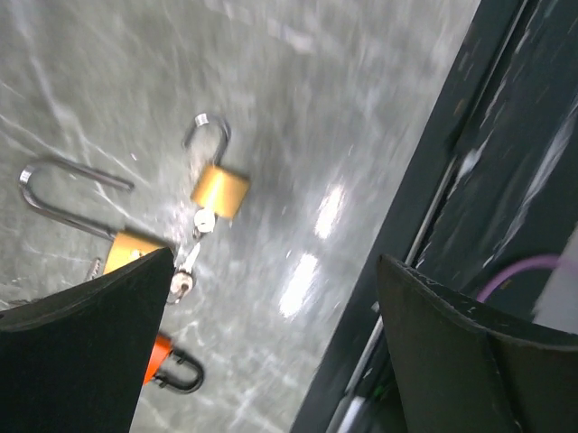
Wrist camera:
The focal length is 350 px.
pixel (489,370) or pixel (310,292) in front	Pixel (489,370)
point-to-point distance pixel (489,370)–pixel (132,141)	0.27 meters
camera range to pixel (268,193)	0.28 meters
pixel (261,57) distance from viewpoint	0.26 meters
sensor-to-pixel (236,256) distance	0.29 meters
